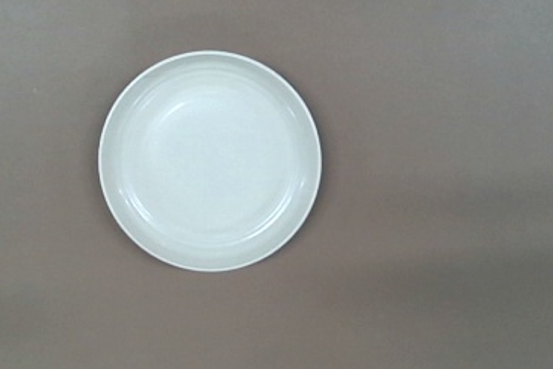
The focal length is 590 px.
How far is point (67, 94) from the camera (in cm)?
53.8
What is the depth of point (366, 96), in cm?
53.2
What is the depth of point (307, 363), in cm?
57.6
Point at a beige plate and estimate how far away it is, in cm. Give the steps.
Pixel: (210, 162)
Endpoints: (98, 161), (322, 161)
Size in the image = 322 - 98 = 224 px
Actual size: about 20.0 cm
Depth = focal length * actual size / size in the image = 590 * 20.0 / 224 = 52.7 cm
